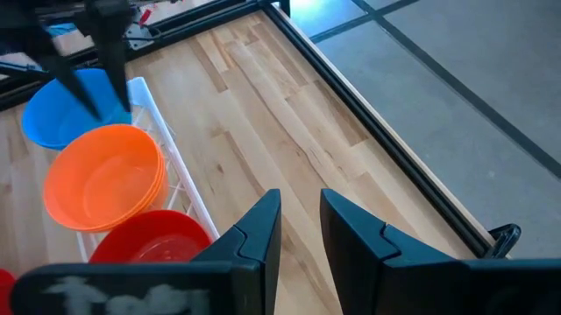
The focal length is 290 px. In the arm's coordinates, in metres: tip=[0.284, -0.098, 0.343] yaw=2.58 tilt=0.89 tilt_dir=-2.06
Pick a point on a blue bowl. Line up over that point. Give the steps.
Blue bowl: pixel (57, 119)
Going straight down, the gripper lands at: (309, 291)
Gap right in the image: about -0.321 m
Gap up in the image: about 0.190 m
Image right, in the arm's axes = (cos(yaw), sin(yaw)) = (cos(2.58), sin(2.58)) = (-0.846, 0.533)
Image up, in the arm's axes = (-sin(yaw), cos(yaw)) = (-0.533, -0.846)
Move = gap right * image right + gap up * image up = -0.321 * (-0.846, 0.533) + 0.190 * (-0.533, -0.846) = (0.170, -0.332) m
Target = tip + move = (0.284, -0.098) + (0.170, -0.332) = (0.454, -0.430) m
Length of the move = sqrt(0.170^2 + (-0.332)^2) = 0.373 m
Lined up before moving (within 0.02 m)? 0.373 >= 0.02, so no
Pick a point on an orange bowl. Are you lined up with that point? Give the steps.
Orange bowl: pixel (106, 182)
Going straight down, the gripper lands at: (309, 291)
Gap right in the image: about -0.234 m
Gap up in the image: about 0.103 m
Image right, in the arm's axes = (cos(yaw), sin(yaw)) = (cos(2.58), sin(2.58)) = (-0.846, 0.533)
Image up, in the arm's axes = (-sin(yaw), cos(yaw)) = (-0.533, -0.846)
Move = gap right * image right + gap up * image up = -0.234 * (-0.846, 0.533) + 0.103 * (-0.533, -0.846) = (0.143, -0.212) m
Target = tip + move = (0.284, -0.098) + (0.143, -0.212) = (0.427, -0.310) m
Length of the move = sqrt(0.143^2 + (-0.212)^2) = 0.256 m
Lined up (within 0.02 m)? 0.256 >= 0.02, so no
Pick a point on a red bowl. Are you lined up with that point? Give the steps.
Red bowl: pixel (159, 237)
Going straight down, the gripper lands at: (309, 291)
Gap right in the image: about -0.154 m
Gap up in the image: about 0.038 m
Image right, in the arm's axes = (cos(yaw), sin(yaw)) = (cos(2.58), sin(2.58)) = (-0.846, 0.533)
Image up, in the arm's axes = (-sin(yaw), cos(yaw)) = (-0.533, -0.846)
Move = gap right * image right + gap up * image up = -0.154 * (-0.846, 0.533) + 0.038 * (-0.533, -0.846) = (0.110, -0.114) m
Target = tip + move = (0.284, -0.098) + (0.110, -0.114) = (0.394, -0.212) m
Length of the move = sqrt(0.110^2 + (-0.114)^2) = 0.158 m
Lined up (within 0.02 m)? 0.158 >= 0.02, so no
